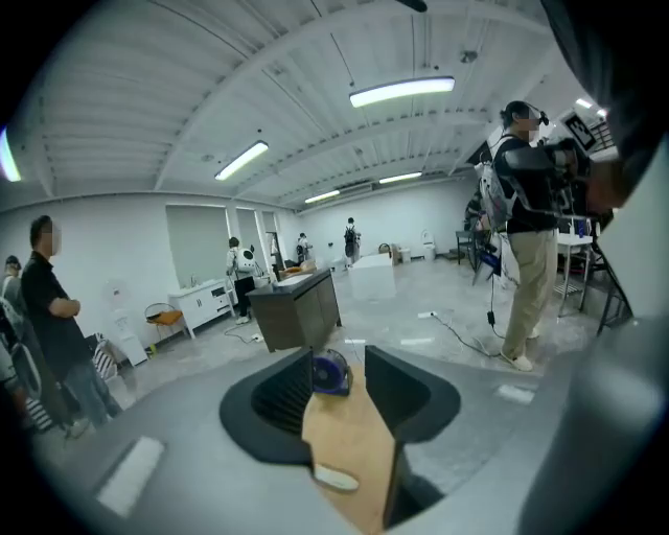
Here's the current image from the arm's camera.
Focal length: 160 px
Question: which is deeper the point at [419, 313] or the point at [305, 205]
Answer: the point at [305, 205]

Question: Is the point at [424, 216] nearer to the point the photo was taken from than the point at [213, 178]? Answer yes or no.
Answer: no

Question: Estimate depth: the point at [405, 272].
Answer: about 3.7 m

Question: Of the two, the point at [325, 145] and the point at [245, 344], which is closest to the camera?
Answer: the point at [245, 344]

